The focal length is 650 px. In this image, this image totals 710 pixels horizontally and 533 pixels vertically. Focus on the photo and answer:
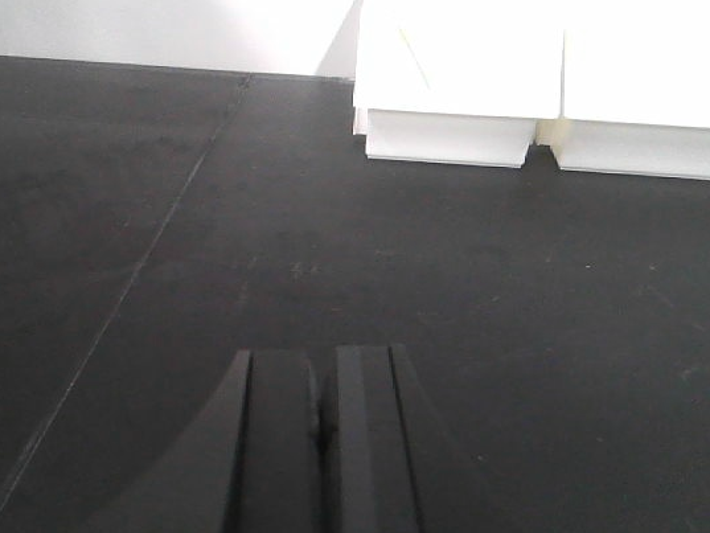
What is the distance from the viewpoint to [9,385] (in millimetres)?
312

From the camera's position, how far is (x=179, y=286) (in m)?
0.385

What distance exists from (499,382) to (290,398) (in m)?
0.254

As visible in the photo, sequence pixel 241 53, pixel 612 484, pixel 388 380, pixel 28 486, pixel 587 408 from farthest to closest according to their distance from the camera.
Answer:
1. pixel 241 53
2. pixel 587 408
3. pixel 612 484
4. pixel 28 486
5. pixel 388 380

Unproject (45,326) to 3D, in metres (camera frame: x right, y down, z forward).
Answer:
(-0.167, 0.032, 0.348)

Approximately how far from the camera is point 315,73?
0.712 metres

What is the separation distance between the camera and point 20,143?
0.532 metres

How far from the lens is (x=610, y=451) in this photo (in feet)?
1.013

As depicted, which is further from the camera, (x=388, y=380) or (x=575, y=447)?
(x=575, y=447)

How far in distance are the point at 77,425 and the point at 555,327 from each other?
25.5 centimetres

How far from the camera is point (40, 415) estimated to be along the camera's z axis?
0.980 feet

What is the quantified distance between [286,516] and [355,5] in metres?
0.666

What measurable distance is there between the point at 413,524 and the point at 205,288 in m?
0.323

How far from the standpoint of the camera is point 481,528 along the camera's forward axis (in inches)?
2.90

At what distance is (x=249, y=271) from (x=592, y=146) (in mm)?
294

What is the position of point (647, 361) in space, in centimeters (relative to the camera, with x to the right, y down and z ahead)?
(15.4, 5.0, 36.1)

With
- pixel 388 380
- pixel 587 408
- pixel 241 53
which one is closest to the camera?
pixel 388 380

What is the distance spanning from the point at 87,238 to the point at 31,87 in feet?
0.989

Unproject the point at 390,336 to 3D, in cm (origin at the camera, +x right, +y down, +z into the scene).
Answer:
(1.9, 3.8, 36.1)

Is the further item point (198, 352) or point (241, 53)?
point (241, 53)

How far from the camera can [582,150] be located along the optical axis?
524 mm

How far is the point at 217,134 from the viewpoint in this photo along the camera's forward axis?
568mm

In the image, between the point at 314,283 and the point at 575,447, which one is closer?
the point at 575,447
